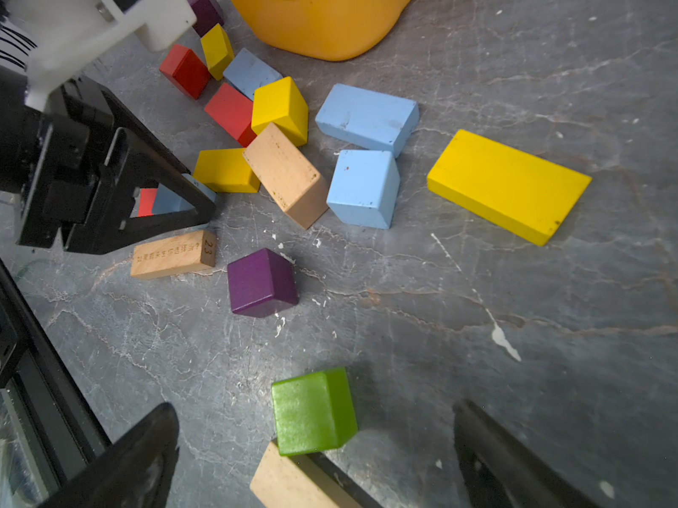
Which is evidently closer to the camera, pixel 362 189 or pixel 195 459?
pixel 362 189

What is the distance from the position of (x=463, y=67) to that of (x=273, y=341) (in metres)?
0.196

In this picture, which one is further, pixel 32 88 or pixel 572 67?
pixel 572 67

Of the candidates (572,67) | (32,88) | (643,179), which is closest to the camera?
(32,88)

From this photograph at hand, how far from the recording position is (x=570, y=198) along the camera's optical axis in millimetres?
130

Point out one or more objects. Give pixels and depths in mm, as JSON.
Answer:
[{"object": "flat yellow brick", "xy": [506, 184], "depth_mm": 141}, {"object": "green block", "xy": [312, 412], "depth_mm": 127}, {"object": "purple cube", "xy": [262, 283], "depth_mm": 153}]

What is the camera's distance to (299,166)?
165 millimetres

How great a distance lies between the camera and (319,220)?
0.186 metres

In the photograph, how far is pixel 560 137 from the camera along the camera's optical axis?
153 mm

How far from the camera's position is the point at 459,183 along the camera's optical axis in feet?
0.484

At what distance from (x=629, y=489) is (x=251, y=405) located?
0.553 ft

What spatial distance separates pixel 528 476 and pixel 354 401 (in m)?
0.094

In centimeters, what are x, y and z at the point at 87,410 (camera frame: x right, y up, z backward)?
(-20.3, -11.8, -21.2)

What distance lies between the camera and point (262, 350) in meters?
0.176

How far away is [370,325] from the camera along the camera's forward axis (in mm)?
158

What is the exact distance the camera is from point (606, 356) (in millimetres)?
126

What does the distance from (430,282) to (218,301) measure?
141mm

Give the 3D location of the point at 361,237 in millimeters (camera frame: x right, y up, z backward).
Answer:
(13, 9, -173)
